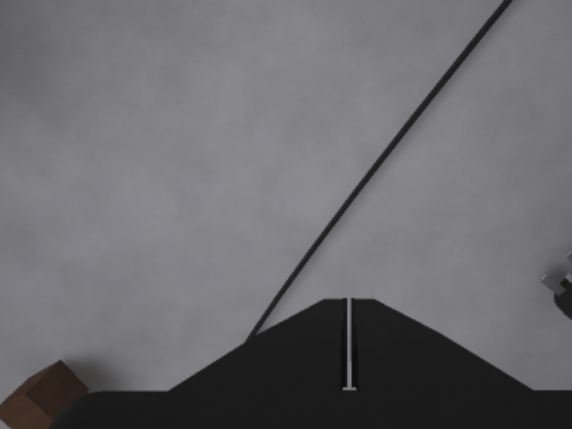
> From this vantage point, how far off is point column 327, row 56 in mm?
201
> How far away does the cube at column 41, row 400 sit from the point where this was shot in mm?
279
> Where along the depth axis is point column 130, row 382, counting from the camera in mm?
302
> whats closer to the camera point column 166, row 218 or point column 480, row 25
point column 480, row 25
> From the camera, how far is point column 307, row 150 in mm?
221
